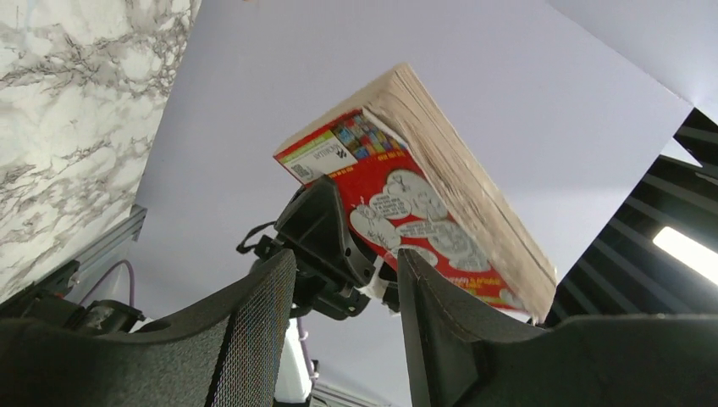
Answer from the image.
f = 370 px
camera depth of the book (m): 0.236
lateral move to align with the book (m): right by 0.048
